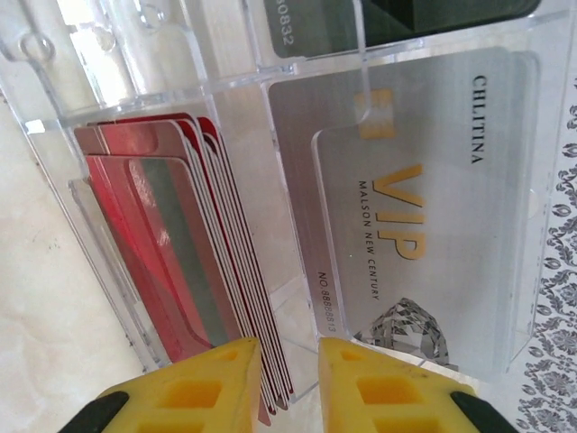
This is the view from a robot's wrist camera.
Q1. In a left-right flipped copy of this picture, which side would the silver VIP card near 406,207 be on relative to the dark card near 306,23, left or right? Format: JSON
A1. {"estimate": "left"}

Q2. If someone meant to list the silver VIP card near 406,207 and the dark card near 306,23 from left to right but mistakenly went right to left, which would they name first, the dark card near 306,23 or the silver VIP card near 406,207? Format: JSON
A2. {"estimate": "the silver VIP card"}

